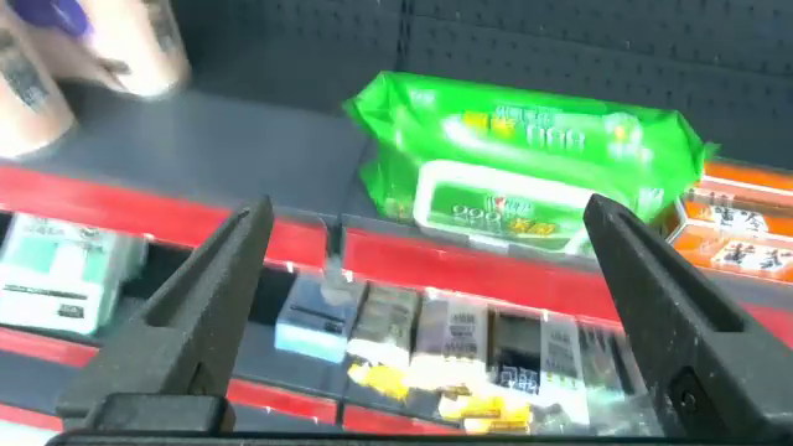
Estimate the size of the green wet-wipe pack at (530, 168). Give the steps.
Real span ≈ 17.8 cm
Edges: (378, 148), (683, 190)
Span in the image = sqrt((683 - 378)^2 + (190 - 148)^2) = 308 px
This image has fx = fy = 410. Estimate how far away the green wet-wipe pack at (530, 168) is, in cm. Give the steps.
Depth = focal length * real span / span in the image = 410 * 17.8 / 308 = 23.7 cm
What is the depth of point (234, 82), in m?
0.44
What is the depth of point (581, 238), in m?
0.27
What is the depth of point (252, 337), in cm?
67.9
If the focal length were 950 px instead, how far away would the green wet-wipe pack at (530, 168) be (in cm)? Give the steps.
Depth = focal length * real span / span in the image = 950 * 17.8 / 308 = 54.9 cm
